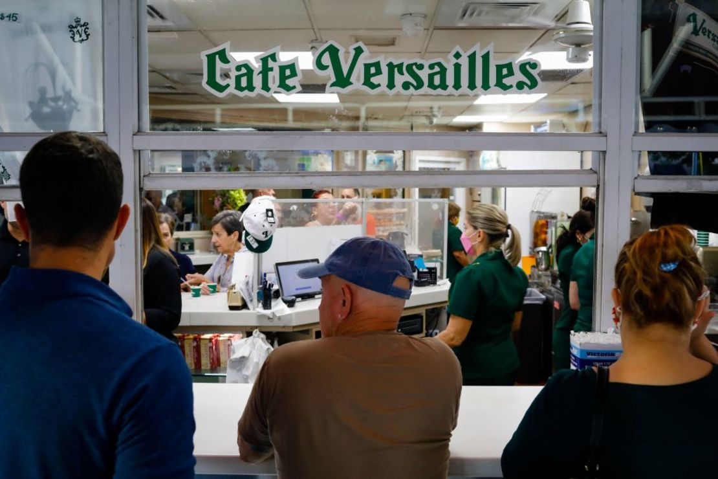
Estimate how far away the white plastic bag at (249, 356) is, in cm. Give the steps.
Opposite edges: (258, 331), (227, 383)
Actual size ≈ 31.3 cm
Size in the image = √((258 − 227)² + (383 − 331)²) = 61 px
Focal length ≈ 620 px
Depth = focal length × actual size / size in the image = 620 × 31.3 / 61 = 318.1 cm
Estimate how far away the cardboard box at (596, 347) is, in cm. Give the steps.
Opposite edges: (569, 350), (622, 350)
Actual size ≈ 15.1 cm
Size in the image = 622 − 569 = 53 px
Depth = focal length × actual size / size in the image = 620 × 15.1 / 53 = 176.6 cm
